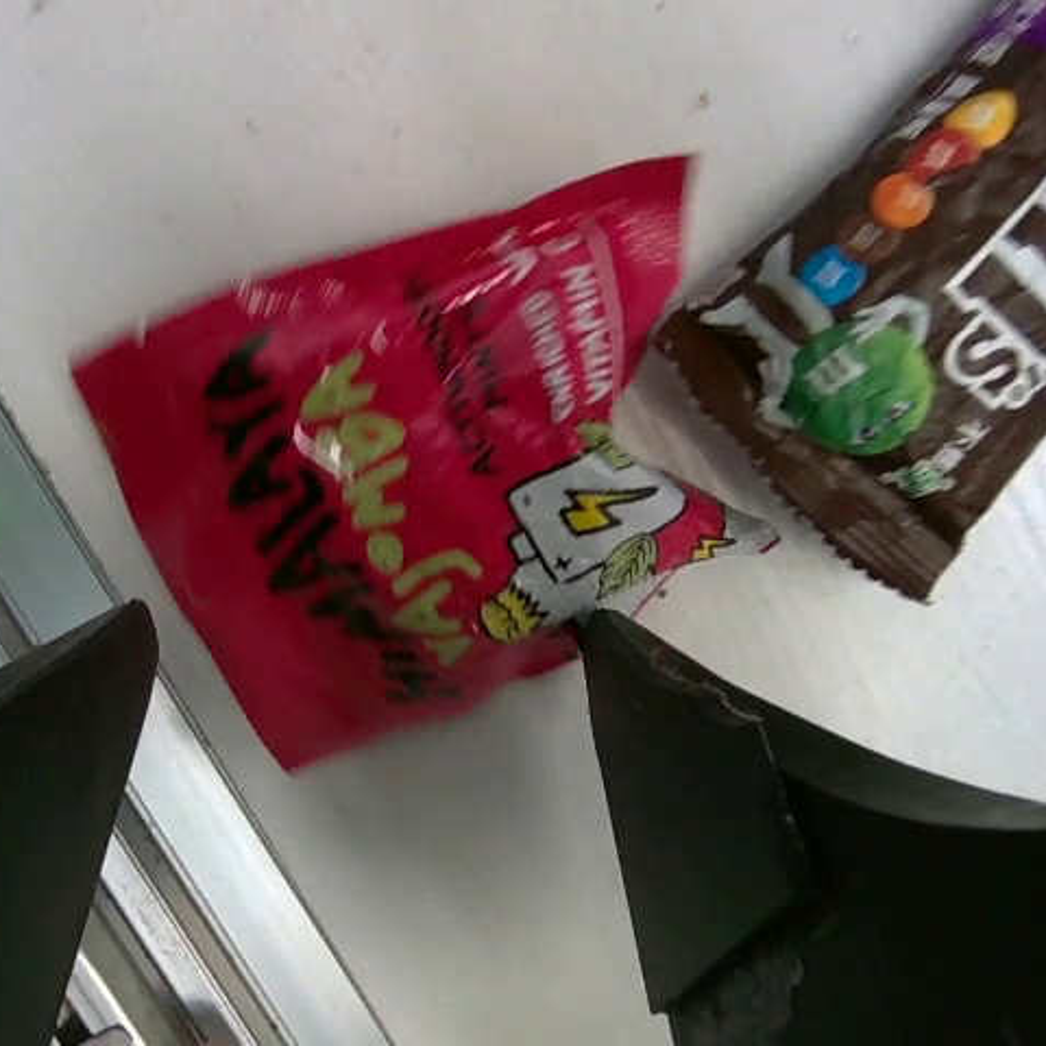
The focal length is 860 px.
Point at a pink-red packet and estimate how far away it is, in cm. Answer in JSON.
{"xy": [404, 447], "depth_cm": 13.0}
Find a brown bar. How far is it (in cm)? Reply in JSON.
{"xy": [894, 327], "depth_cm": 12.7}
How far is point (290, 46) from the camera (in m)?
0.15
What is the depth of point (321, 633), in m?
0.14
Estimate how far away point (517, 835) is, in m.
0.17
